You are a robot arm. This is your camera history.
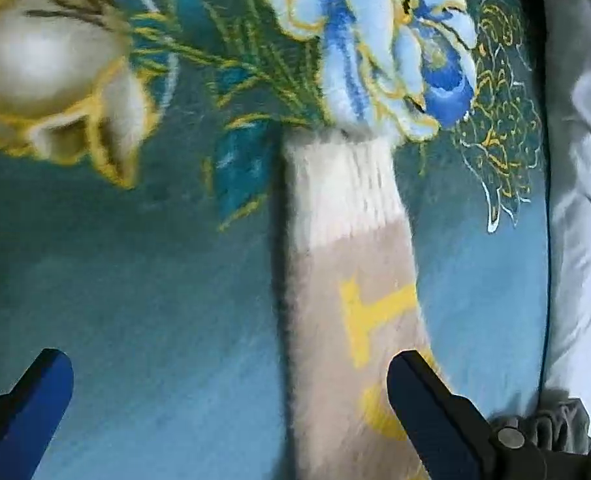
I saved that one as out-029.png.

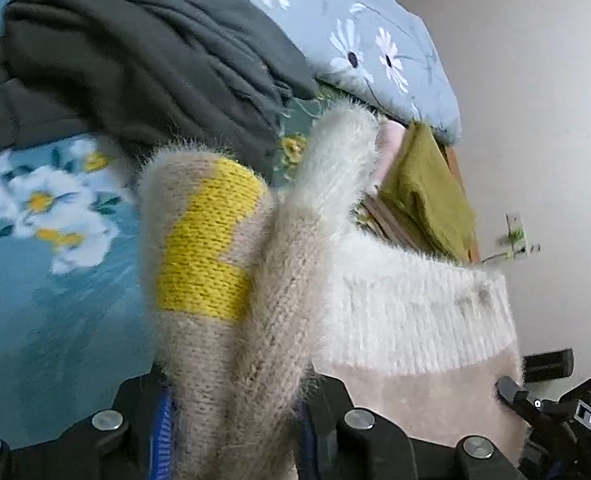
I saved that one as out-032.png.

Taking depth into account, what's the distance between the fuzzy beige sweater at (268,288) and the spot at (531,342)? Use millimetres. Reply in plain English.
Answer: Roughly 2266 millimetres.
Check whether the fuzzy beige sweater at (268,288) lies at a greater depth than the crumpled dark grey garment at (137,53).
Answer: no
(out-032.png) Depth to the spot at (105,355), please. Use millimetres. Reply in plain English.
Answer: Around 335 millimetres.
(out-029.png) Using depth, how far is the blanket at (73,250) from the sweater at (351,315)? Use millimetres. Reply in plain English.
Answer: 143 millimetres or so.
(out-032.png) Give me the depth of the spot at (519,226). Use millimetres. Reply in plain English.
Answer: Estimated at 1959 millimetres.
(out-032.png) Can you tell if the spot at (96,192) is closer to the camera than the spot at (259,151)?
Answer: yes
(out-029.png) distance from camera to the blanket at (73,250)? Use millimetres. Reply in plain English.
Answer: Around 147 millimetres.
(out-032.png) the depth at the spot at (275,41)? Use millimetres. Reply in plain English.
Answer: Close to 505 millimetres.
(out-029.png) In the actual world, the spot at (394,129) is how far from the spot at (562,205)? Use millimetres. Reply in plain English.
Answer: The distance is about 268 millimetres.
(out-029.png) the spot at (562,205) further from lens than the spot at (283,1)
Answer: yes
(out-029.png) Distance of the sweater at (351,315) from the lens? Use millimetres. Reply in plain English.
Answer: I'd say 214 millimetres.
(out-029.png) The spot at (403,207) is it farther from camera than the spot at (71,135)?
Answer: yes
